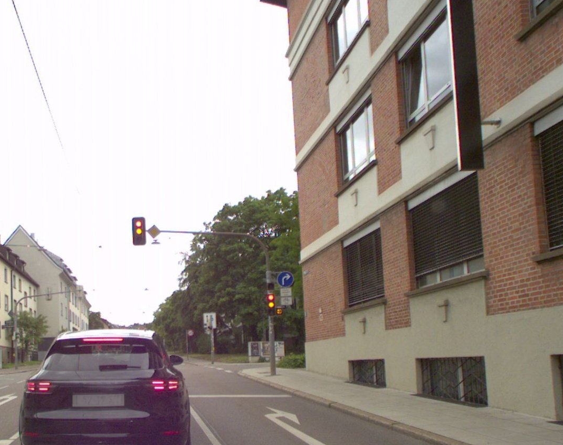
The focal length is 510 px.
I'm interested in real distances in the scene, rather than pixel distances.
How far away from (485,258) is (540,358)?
7.15ft

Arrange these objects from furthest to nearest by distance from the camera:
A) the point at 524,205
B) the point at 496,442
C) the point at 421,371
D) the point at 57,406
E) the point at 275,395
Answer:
the point at 275,395 > the point at 421,371 > the point at 524,205 > the point at 496,442 > the point at 57,406

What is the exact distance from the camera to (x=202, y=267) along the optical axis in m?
51.0

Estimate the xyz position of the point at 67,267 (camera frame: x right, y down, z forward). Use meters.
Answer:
(-31.22, 5.65, 71.00)

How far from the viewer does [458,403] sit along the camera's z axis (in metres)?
11.0

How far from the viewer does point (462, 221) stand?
39.3 ft

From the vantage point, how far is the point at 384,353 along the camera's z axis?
14301 mm

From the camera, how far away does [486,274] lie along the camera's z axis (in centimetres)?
1085

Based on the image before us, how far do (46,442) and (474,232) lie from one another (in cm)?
932

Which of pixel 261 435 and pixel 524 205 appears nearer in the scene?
pixel 261 435

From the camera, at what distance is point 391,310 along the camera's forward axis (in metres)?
14.2

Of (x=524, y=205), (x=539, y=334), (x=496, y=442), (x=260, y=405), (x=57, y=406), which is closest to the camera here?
(x=57, y=406)

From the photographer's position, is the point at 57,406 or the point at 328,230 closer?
the point at 57,406

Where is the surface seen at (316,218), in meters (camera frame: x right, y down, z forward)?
(1.03, -0.08, 19.81)

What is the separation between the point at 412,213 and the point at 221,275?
3171cm

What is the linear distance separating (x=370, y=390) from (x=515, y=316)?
456 centimetres

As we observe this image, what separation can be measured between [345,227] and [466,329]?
253 inches

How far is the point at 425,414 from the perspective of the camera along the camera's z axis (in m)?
9.65

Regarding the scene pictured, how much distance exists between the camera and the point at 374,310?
1504 cm

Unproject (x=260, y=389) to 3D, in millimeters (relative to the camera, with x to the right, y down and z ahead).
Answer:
(-610, 4885, 15219)

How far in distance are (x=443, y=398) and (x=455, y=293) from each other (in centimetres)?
218

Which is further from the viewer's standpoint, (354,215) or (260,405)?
(354,215)

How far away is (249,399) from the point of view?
41.3ft
